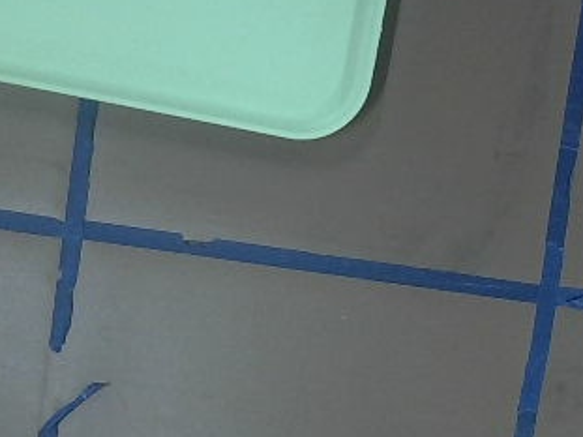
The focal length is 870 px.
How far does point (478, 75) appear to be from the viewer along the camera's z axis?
0.438m

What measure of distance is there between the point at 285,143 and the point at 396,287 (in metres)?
0.092

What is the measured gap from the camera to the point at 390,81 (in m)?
0.442

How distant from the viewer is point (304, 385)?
44.7cm

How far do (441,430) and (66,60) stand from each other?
26.5cm

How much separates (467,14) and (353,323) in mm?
167

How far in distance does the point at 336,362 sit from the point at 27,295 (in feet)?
0.525

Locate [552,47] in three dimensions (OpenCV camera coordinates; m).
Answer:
(0.132, -0.087, 0.435)

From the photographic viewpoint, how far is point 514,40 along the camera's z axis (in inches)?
17.19

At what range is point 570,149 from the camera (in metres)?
0.434

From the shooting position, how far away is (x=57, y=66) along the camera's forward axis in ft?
1.488

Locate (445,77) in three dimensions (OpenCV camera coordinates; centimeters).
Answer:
(7.8, -7.1, 44.0)

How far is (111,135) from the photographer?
1.493ft

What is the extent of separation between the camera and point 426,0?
44.0 cm

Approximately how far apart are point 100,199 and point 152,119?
49 mm

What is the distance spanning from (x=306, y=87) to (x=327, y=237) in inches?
2.98

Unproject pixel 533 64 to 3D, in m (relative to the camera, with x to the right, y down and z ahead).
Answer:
(0.122, -0.078, 0.436)

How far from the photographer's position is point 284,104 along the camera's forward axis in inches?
17.50
